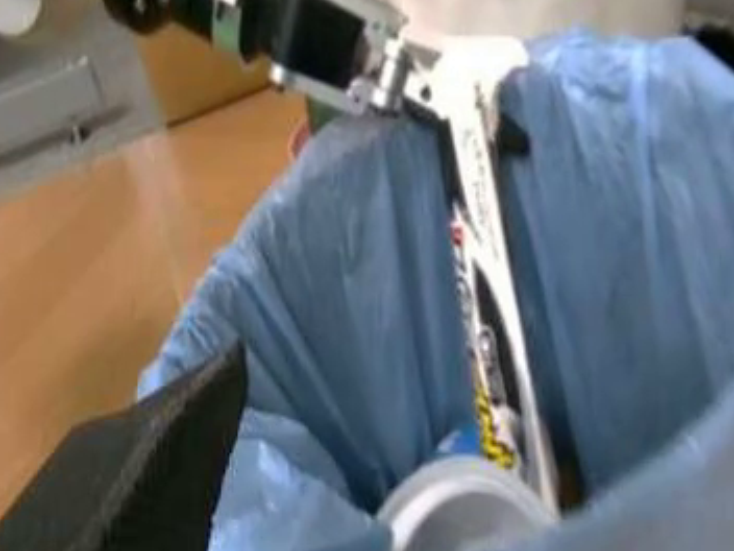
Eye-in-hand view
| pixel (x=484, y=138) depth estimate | 11.3 inches |
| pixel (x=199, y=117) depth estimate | 53.7 inches |
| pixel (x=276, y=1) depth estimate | 12.1 inches |
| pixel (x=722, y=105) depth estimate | 9.8 inches |
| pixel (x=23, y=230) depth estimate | 48.6 inches |
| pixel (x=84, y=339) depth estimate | 38.4 inches |
